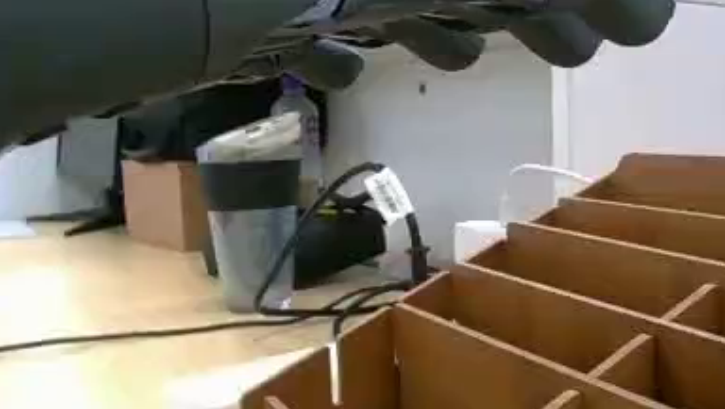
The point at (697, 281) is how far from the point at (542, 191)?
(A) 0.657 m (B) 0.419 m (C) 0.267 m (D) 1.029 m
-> (C) 0.267 m
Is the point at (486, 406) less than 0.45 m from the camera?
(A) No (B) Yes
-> (B) Yes
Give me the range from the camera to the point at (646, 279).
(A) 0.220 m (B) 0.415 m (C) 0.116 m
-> (A) 0.220 m
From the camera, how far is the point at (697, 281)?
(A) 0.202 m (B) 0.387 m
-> (A) 0.202 m
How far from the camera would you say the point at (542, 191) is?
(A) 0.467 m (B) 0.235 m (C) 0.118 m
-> (A) 0.467 m
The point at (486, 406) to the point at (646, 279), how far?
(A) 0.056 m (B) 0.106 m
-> (A) 0.056 m
